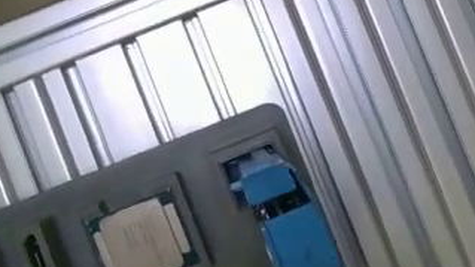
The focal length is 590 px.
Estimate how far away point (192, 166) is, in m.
0.340
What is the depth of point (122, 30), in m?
0.352
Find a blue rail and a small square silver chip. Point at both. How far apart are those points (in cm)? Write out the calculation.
Blue rail: pixel (289, 230), depth ≈ 18.7 cm
Small square silver chip: pixel (145, 242), depth ≈ 32.4 cm
Gap across the image ≈ 8.0 cm
Depth gap = 32.4 − 18.7 = 13.7 cm
Total distance = √(gap across the image² + depth gap²) = √(8.0² + 13.7²) = 15.9 cm
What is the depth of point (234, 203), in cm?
33.6
